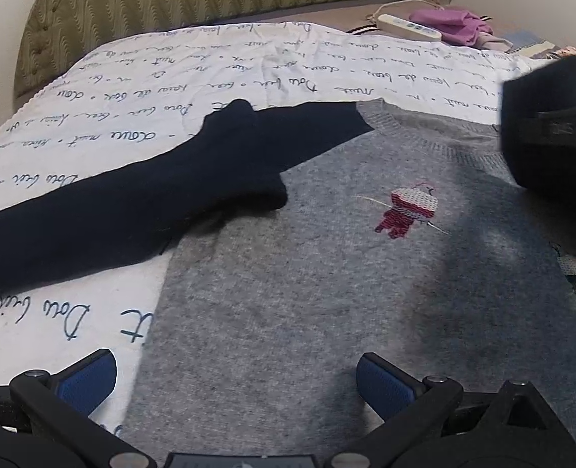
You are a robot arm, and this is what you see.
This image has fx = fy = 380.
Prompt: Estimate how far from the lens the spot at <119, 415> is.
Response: approximately 14.7 cm

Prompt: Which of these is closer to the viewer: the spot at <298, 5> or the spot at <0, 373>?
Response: the spot at <0, 373>

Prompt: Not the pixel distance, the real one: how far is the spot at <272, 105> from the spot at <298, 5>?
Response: approximately 91.5 cm

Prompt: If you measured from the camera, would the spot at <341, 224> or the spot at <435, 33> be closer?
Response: the spot at <341, 224>

